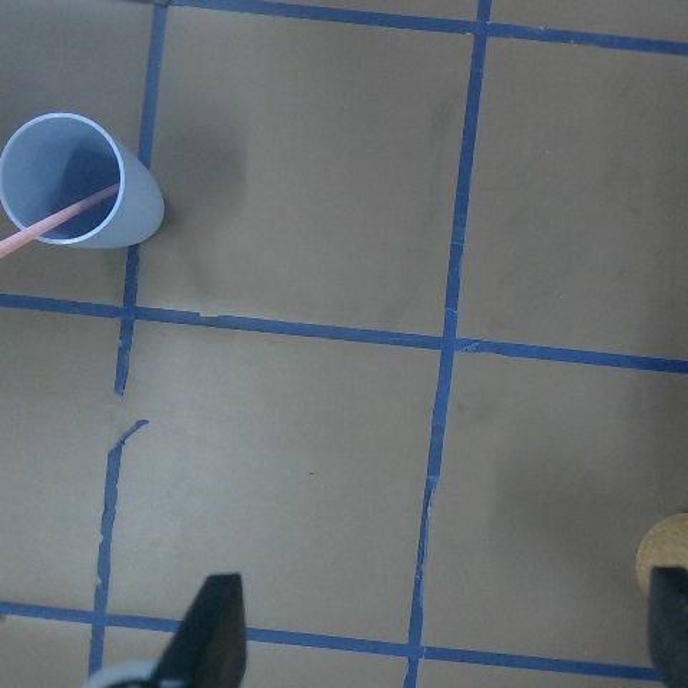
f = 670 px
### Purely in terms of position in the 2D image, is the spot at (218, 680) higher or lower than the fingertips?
lower

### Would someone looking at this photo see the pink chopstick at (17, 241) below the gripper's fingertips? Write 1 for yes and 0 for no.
0

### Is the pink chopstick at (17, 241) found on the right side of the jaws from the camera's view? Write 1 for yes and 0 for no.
0

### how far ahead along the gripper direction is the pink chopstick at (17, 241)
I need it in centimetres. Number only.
23.0

